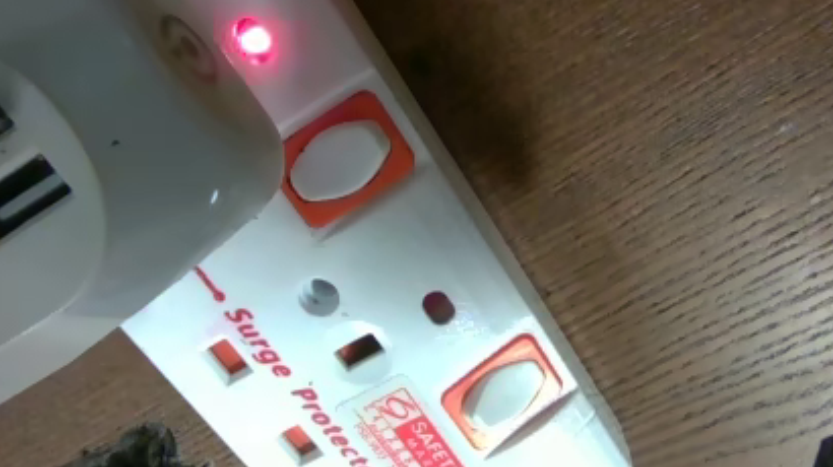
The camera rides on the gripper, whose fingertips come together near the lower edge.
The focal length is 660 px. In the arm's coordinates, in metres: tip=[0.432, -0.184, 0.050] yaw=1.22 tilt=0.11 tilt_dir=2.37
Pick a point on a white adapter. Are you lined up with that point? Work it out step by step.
White adapter: at (21, 206)
Where the gripper would land: (492, 352)
Error right in the image ≈ -0.057 m
Error up in the image ≈ 0.041 m
Image right, in the arm's axes = (cos(yaw), sin(yaw)) = (cos(1.22), sin(1.22)) = (0.344, 0.939)
Image up, in the arm's axes = (-sin(yaw), cos(yaw)) = (-0.939, 0.344)
Move = error right · image right + error up · image up = -0.057 · (0.344, 0.939) + 0.041 · (-0.939, 0.344) = (-0.058, -0.039) m
Goal = tip + move = (0.432, -0.184) + (-0.058, -0.039) = (0.374, -0.223) m
Distance to move = √((-0.058)² + (-0.039)²) = 0.070 m
Lined up (within 0.02 m)? 0.070 ≥ 0.02, so no
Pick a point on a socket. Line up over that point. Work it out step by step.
Socket: at (382, 346)
Where the gripper would land: (492, 352)
Error right in the image ≈ -0.020 m
Error up in the image ≈ 0.003 m
Image right, in the arm's axes = (cos(yaw), sin(yaw)) = (cos(1.22), sin(1.22)) = (0.344, 0.939)
Image up, in the arm's axes = (-sin(yaw), cos(yaw)) = (-0.939, 0.344)
Move = error right · image right + error up · image up = -0.020 · (0.344, 0.939) + 0.003 · (-0.939, 0.344) = (-0.010, -0.018) m
Goal = tip + move = (0.432, -0.184) + (-0.010, -0.018) = (0.422, -0.202) m
Distance to move = √((-0.010)² + (-0.018)²) = 0.021 m
Already lined up (within 0.02 m)? 0.021 ≥ 0.02, so no
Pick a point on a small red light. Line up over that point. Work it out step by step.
Small red light: at (252, 41)
Where the gripper would land: (492, 352)
Error right in the image ≈ -0.038 m
Error up in the image ≈ 0.057 m
Image right, in the arm's axes = (cos(yaw), sin(yaw)) = (cos(1.22), sin(1.22)) = (0.344, 0.939)
Image up, in the arm's axes = (-sin(yaw), cos(yaw)) = (-0.939, 0.344)
Move = error right · image right + error up · image up = -0.038 · (0.344, 0.939) + 0.057 · (-0.939, 0.344) = (-0.067, -0.016) m
Goal = tip + move = (0.432, -0.184) + (-0.067, -0.016) = (0.365, -0.200) m
Distance to move = √((-0.067)² + (-0.016)²) = 0.069 m
Already lined up (within 0.02 m)? 0.069 ≥ 0.02, so no
